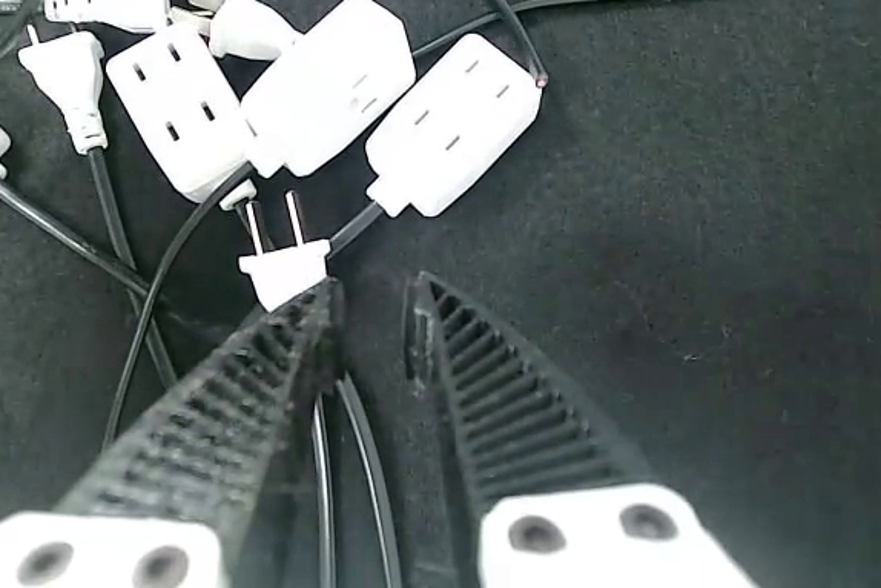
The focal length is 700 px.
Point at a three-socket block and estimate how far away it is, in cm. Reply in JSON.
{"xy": [181, 105], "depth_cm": 20.7}
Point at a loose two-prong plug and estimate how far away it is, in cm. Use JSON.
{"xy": [283, 258], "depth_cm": 19.2}
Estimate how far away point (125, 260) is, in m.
0.216
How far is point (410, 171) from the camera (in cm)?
19.7
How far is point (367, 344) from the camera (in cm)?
20.1
